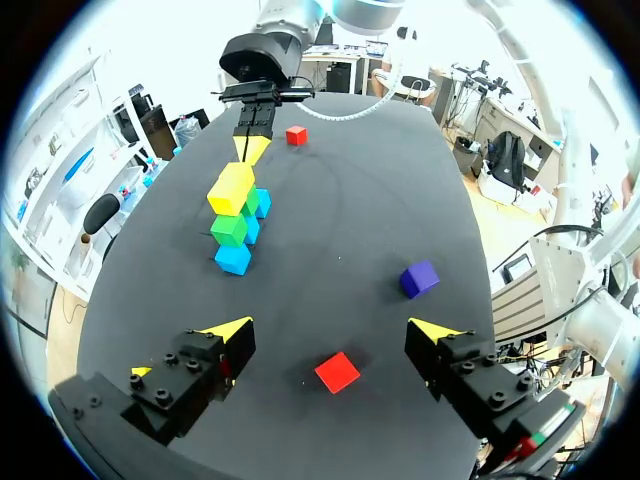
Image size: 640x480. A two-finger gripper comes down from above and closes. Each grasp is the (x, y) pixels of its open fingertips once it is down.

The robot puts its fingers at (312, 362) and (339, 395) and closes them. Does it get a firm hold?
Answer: Yes

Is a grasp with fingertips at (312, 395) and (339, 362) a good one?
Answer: No

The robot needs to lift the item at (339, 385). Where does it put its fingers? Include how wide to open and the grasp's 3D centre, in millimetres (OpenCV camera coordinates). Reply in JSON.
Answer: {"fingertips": [[314, 386], [357, 357]], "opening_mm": 53, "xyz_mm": [7, 126, 181]}

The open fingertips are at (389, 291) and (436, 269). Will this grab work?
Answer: Yes

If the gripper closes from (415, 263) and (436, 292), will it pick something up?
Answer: Yes

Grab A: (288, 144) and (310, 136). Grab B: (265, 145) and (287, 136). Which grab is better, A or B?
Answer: A

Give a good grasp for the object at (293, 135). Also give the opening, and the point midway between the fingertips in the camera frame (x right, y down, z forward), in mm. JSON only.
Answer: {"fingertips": [[282, 140], [312, 137]], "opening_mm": 63, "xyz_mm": [-68, -221, 397]}

